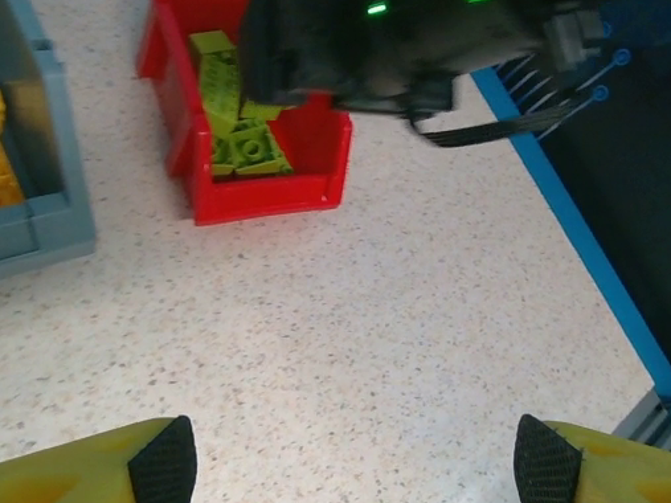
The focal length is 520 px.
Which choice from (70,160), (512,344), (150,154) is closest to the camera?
(70,160)

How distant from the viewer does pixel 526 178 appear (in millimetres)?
604

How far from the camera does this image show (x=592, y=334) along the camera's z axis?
0.543 meters

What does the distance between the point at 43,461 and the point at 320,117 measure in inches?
14.13

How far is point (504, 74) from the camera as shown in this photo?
68.0cm

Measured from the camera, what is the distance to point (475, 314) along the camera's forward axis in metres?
0.475

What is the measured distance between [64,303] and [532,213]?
478mm

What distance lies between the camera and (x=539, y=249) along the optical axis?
56.1cm

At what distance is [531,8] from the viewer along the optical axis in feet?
0.561

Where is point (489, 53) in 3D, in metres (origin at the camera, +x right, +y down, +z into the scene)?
(0.058, -0.074, 0.192)

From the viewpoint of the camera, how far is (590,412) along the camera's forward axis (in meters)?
0.494

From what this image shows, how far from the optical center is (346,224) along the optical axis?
447 millimetres

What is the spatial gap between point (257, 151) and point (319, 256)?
0.318 ft

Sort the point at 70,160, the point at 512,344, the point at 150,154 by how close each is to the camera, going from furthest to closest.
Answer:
the point at 512,344 > the point at 150,154 > the point at 70,160

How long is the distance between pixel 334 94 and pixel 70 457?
0.735ft

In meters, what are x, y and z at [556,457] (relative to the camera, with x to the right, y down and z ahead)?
(0.035, 0.032, 0.079)

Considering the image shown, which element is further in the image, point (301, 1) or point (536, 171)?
point (536, 171)

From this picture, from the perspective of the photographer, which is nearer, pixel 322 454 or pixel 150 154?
pixel 322 454

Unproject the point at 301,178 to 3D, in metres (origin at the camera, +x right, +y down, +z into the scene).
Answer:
(-0.025, -0.055, 0.386)

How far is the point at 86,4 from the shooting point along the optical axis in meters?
0.416

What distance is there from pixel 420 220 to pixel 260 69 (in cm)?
25.8

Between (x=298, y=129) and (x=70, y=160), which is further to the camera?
(x=298, y=129)

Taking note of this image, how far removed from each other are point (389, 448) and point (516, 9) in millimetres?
308
